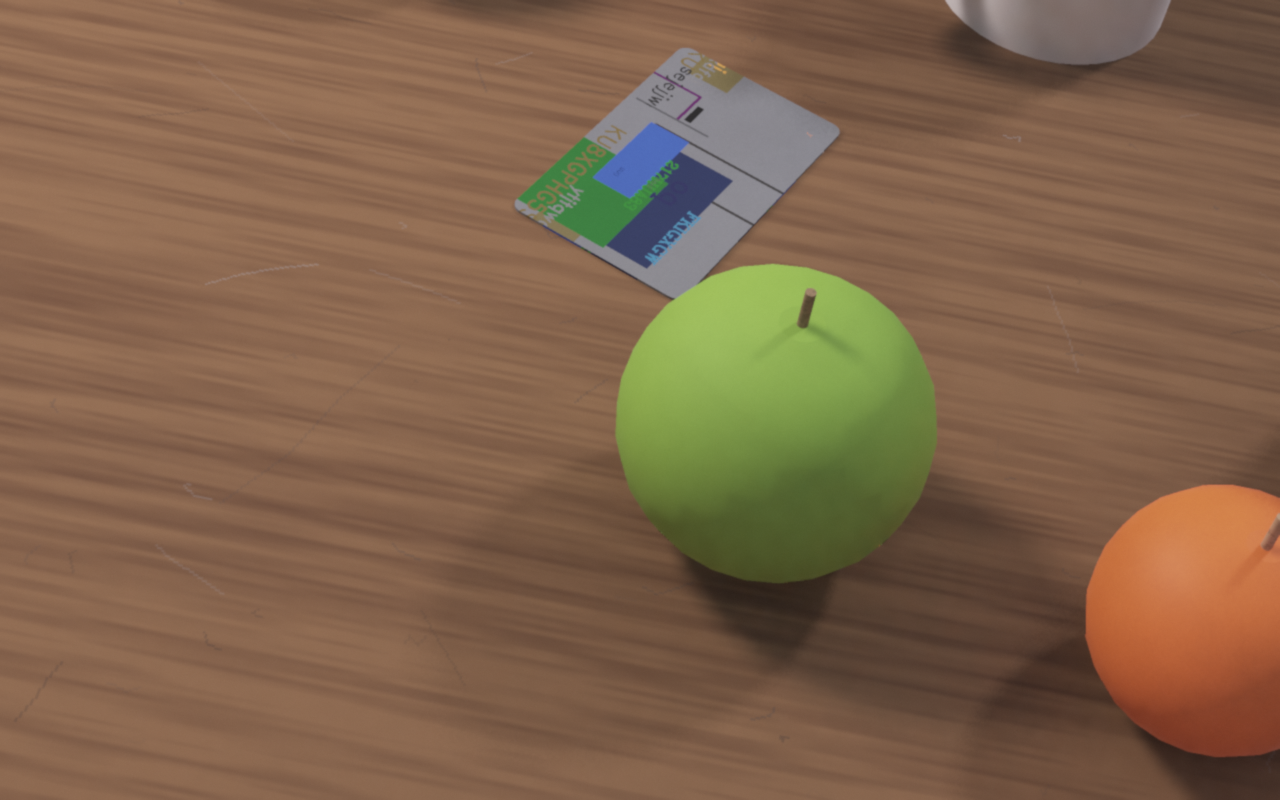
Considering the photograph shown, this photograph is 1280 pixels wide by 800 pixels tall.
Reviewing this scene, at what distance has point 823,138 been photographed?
2.001ft

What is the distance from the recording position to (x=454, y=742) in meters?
0.471

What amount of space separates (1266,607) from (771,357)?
0.116m

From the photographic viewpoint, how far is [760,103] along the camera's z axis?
616mm

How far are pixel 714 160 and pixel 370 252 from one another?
3.98 inches

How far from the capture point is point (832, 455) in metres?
0.463

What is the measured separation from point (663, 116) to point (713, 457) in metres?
0.170

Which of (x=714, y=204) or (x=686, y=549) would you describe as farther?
(x=714, y=204)

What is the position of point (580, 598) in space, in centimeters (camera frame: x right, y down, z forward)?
(-1.4, 4.5, 50.0)

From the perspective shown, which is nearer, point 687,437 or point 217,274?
point 687,437

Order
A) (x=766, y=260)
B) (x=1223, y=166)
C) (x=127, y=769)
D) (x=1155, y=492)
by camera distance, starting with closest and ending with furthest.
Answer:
(x=127, y=769)
(x=1155, y=492)
(x=766, y=260)
(x=1223, y=166)

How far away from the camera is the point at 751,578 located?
489mm

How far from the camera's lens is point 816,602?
0.507 m

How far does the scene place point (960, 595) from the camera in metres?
0.514

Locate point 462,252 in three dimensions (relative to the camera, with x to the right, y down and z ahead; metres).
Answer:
(-0.046, -0.038, 0.565)

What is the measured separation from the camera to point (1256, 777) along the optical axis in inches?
19.33

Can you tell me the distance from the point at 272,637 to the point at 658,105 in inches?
8.06
